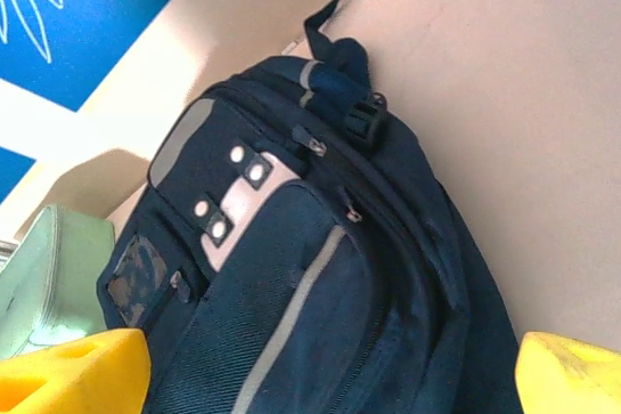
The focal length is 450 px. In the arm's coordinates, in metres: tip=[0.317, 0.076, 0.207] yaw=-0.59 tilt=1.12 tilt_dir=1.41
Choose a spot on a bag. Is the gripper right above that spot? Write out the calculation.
Bag: at (297, 267)
Where the gripper would land: (585, 400)
Offset right in the picture ≈ -0.136 m
Offset up in the picture ≈ 0.080 m
Picture right, in the arm's axes = (cos(yaw), sin(yaw)) = (cos(-0.59), sin(-0.59)) = (0.831, -0.556)
Picture up, in the arm's axes = (-sin(yaw), cos(yaw)) = (0.556, 0.831)
Move = offset right · picture right + offset up · picture up = -0.136 · (0.831, -0.556) + 0.080 · (0.556, 0.831) = (-0.069, 0.142) m
New position = tip + move = (0.317, 0.076) + (-0.069, 0.142) = (0.248, 0.218) m
Length of the move = √((-0.069)² + 0.142²) = 0.158 m
Lined up (within 0.02 m)? 0.158 ≥ 0.02, so no
